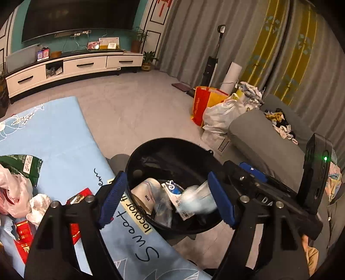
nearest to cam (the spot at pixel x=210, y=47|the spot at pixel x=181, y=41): spot at pixel x=210, y=47
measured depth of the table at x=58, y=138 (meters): 0.23
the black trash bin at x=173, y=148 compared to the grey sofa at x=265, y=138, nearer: black trash bin
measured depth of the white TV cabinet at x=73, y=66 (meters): 1.14
